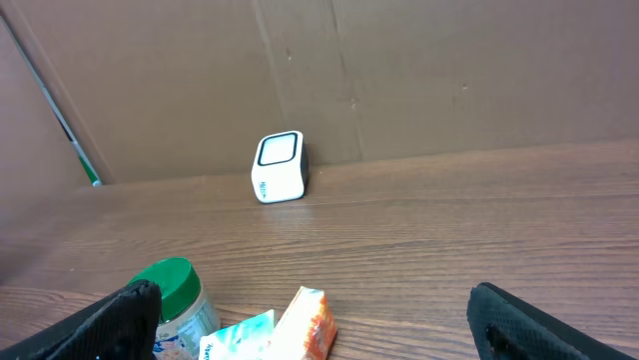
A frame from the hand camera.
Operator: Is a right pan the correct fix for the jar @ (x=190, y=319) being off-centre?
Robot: No.
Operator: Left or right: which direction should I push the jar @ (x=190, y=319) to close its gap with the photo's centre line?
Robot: Right.
